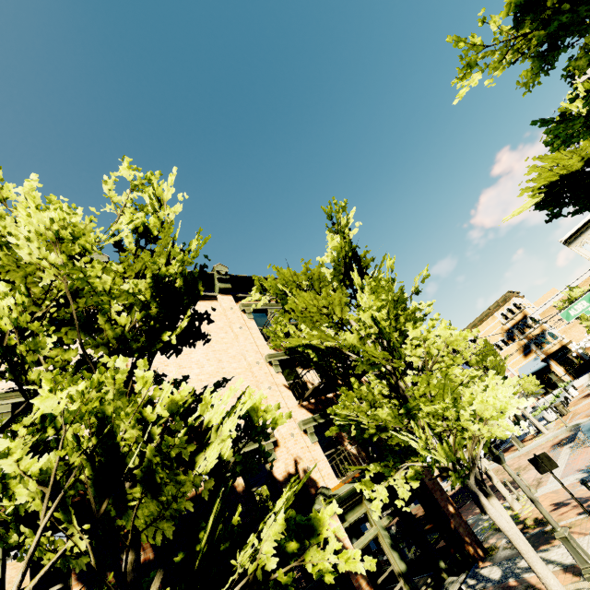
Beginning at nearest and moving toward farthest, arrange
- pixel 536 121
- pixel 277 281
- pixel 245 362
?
pixel 536 121
pixel 277 281
pixel 245 362

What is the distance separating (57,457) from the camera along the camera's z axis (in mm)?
2967

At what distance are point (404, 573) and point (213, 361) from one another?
8.82 metres

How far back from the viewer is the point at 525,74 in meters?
6.38

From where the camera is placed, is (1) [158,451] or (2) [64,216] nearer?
(1) [158,451]

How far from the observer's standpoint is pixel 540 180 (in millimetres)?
11477

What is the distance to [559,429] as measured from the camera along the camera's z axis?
20.5 metres

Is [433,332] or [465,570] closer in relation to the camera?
[433,332]

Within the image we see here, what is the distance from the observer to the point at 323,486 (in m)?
8.95

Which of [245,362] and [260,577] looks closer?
[260,577]

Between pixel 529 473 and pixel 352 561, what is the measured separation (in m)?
19.1

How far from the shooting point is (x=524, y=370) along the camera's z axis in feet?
123

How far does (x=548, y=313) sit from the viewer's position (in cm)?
3859

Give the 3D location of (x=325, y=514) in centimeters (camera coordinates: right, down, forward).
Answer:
(34, 243, 327)

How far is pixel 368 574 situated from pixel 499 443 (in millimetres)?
21039

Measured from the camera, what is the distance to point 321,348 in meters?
9.75

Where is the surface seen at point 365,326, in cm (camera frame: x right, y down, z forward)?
(181, 82, 758)

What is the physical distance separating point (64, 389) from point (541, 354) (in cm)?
4668

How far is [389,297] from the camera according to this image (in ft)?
24.8

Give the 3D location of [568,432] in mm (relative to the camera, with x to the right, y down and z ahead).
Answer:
(17359, 8752, 18734)

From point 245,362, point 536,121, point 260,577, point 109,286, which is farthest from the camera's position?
point 245,362

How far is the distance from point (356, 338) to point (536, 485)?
1397cm

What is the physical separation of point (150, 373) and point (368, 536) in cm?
918
